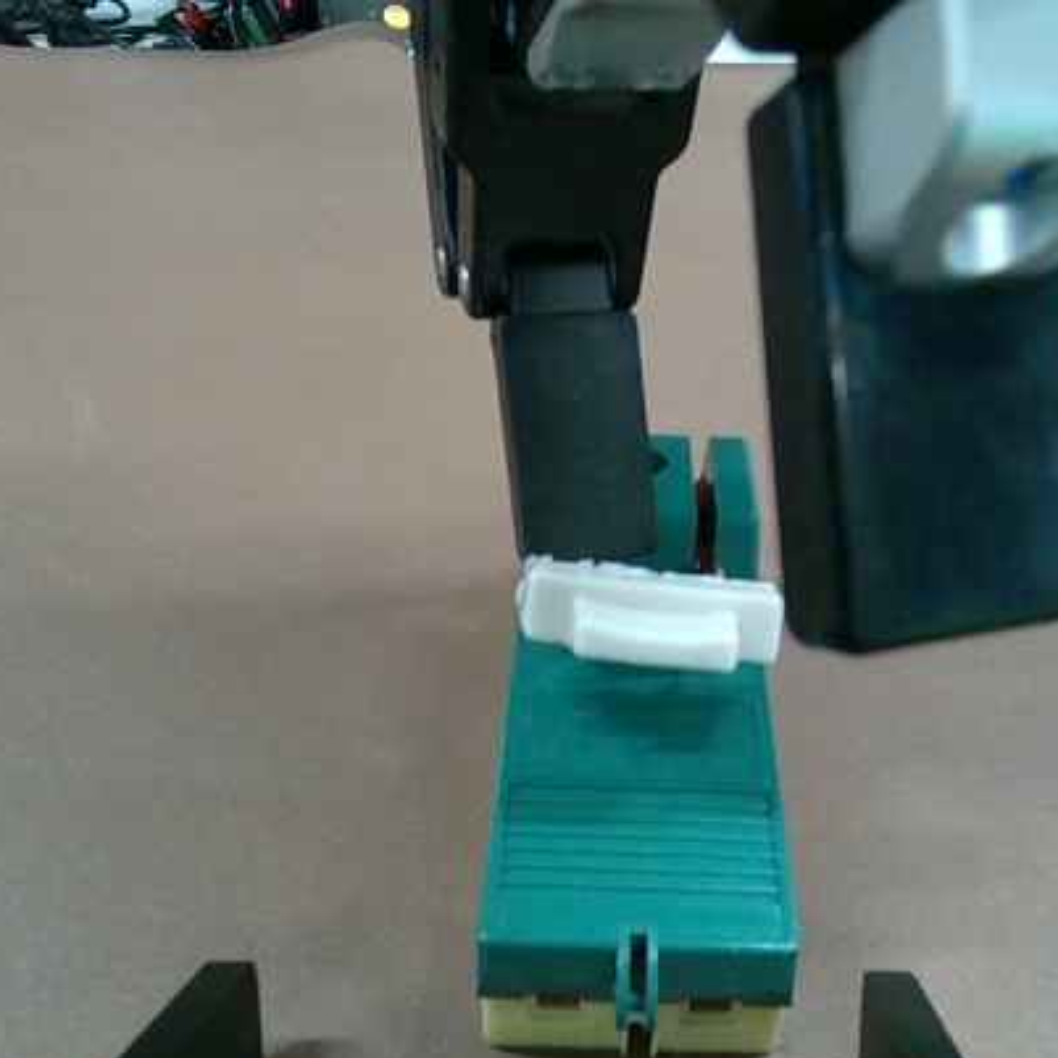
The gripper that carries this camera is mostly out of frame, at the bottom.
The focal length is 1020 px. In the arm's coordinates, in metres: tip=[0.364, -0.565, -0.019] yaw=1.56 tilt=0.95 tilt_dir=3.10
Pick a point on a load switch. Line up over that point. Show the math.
Load switch: pixel (640, 843)
Going straight down, the gripper lands at: (560, 1028)
Offset right in the picture ~ 0.012 m
Offset up in the picture ~ 0.008 m
Picture right, in the arm's axes = (cos(yaw), sin(yaw)) = (cos(1.56), sin(1.56)) = (0.011, 1.000)
Picture up, in the arm's axes = (-sin(yaw), cos(yaw)) = (-1.000, 0.011)
Move = offset right * picture right + offset up * picture up = 0.012 * (0.011, 1.000) + 0.008 * (-1.000, 0.011) = (-0.008, 0.012) m
Target = tip + move = (0.364, -0.565) + (-0.008, 0.012) = (0.356, -0.553) m
Length of the move = sqrt((-0.008)**2 + 0.012**2) = 0.014 m
Lined up already (within 0.02 m)? 0.014 < 0.02, so yes
